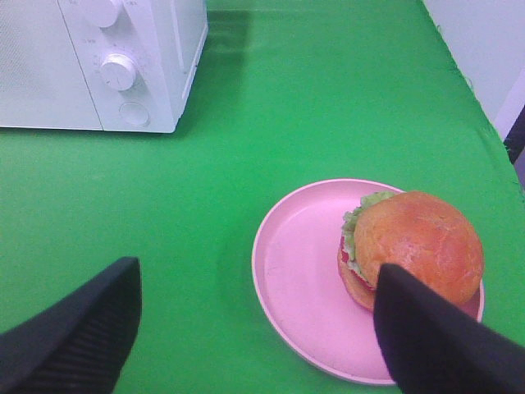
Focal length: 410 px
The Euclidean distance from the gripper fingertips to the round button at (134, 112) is 17.1 inches.
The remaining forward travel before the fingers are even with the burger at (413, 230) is 7.1 inches.
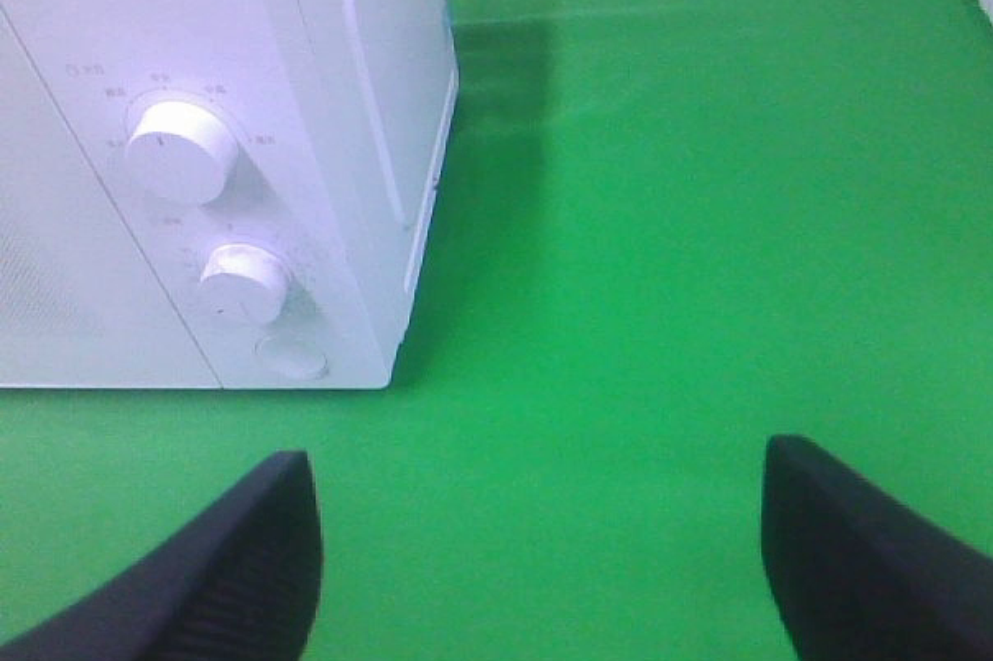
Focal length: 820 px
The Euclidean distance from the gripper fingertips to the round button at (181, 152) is 9.3 inches.
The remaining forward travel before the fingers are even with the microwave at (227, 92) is 8.2 inches.
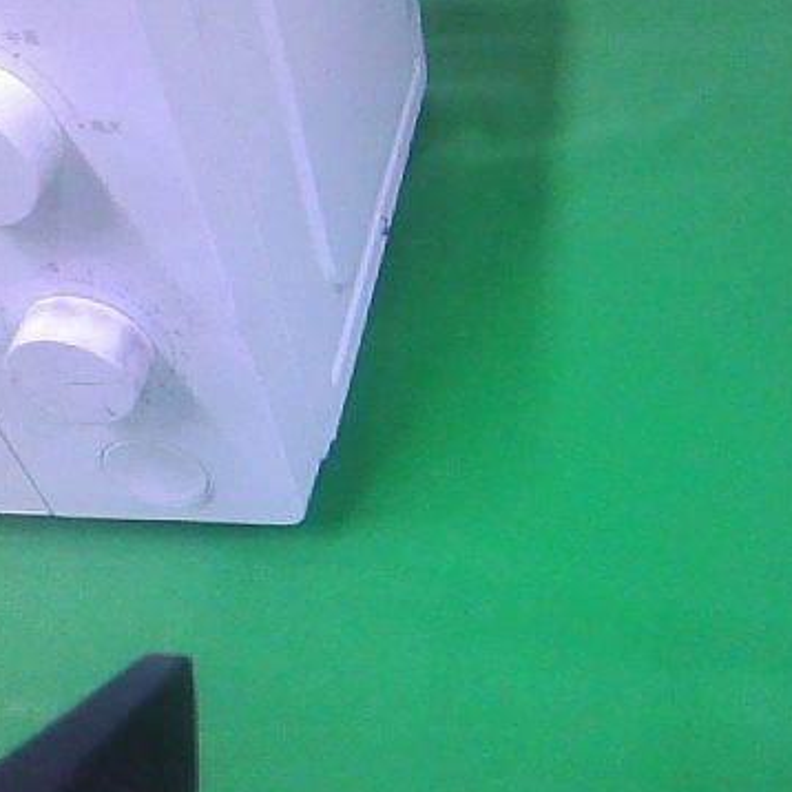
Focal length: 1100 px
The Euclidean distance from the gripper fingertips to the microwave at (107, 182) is 8.5 inches.
